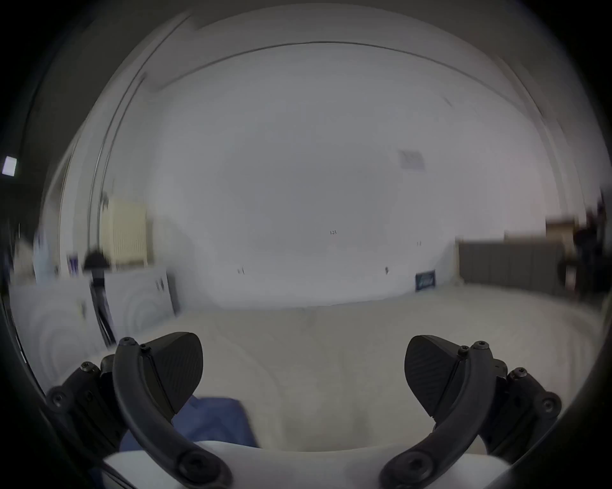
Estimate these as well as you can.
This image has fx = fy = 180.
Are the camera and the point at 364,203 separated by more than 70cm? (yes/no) yes
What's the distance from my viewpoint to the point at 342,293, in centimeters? ~113.9cm
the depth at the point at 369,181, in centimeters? ~113.4cm
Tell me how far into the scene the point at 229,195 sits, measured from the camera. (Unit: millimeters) ~1178mm
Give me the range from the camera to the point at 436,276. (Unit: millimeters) ~1106mm
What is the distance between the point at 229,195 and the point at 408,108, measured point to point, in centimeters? ~164.2cm
